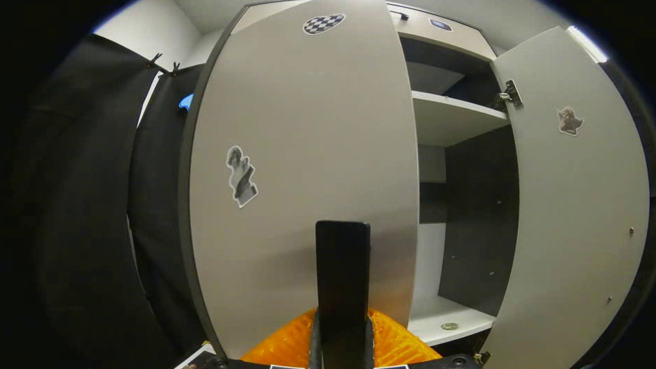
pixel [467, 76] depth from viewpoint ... 14.5 inches.
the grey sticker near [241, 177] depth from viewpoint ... 8.8 inches.
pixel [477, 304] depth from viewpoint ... 12.4 inches.
